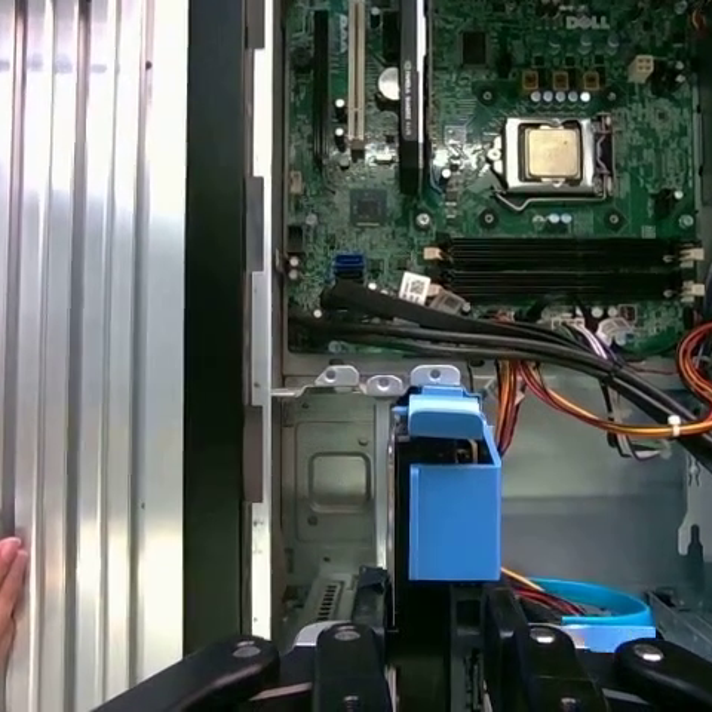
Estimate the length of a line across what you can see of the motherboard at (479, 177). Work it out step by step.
True size: about 24.6 cm
Edge pixels: (287, 177), (694, 177)
Apparent size = 694 - 287 = 407 px
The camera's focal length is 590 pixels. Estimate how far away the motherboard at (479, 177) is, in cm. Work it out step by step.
Distance from the camera = focal length * true size / apparent size = 590 * 24.6 / 407 = 35.7 cm
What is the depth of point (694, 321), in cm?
34.0
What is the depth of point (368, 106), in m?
0.35
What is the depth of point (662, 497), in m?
0.36
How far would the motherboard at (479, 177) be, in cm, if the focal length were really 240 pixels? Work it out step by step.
Distance from the camera = focal length * true size / apparent size = 240 * 24.6 / 407 = 14.5 cm
